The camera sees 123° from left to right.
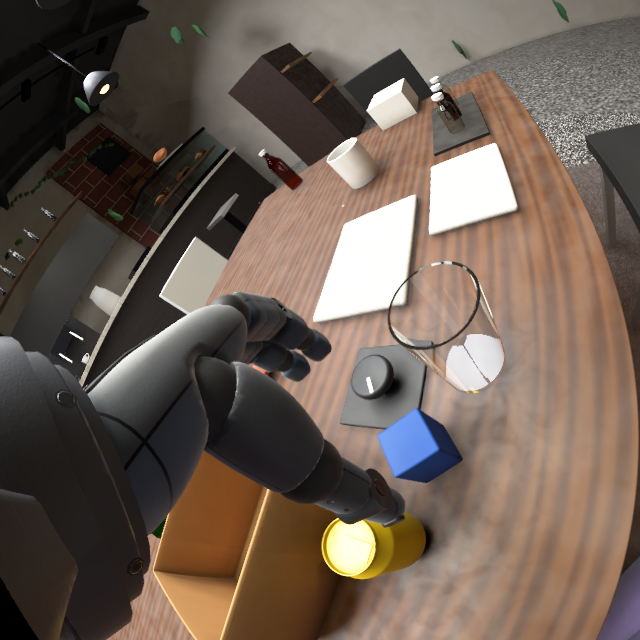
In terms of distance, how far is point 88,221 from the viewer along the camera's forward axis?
3234mm

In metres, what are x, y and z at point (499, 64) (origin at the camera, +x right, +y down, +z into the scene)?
(1.987, -2.828, 1.994)

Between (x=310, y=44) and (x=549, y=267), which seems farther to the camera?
(x=310, y=44)

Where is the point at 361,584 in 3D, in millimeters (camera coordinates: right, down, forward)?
(38, 244, 197)

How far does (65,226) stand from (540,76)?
6898 mm

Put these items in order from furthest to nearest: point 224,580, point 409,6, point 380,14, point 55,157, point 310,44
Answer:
point 55,157, point 310,44, point 380,14, point 409,6, point 224,580

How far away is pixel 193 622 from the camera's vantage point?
0.153 metres

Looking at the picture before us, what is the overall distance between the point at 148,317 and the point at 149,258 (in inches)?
27.85

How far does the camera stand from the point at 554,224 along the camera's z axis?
247 millimetres

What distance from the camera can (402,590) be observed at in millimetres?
172

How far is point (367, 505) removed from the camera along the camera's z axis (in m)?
0.089

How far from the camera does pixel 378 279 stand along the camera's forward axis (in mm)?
395

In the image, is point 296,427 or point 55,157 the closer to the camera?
point 296,427

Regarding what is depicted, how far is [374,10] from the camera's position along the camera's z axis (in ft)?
7.269

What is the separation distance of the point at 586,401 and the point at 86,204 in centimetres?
636.8

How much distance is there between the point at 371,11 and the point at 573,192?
4.209 metres

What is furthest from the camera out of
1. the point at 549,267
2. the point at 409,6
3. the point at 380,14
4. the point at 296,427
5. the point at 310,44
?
the point at 310,44

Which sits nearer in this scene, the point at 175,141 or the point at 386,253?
the point at 386,253

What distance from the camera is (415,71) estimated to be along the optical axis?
1.129 m

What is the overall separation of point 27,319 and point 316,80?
4813mm

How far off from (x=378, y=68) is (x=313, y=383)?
166.0cm

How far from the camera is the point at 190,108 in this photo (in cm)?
409.0

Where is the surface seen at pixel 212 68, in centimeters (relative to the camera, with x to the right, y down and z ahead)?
(-171.7, -401.6, 334.3)
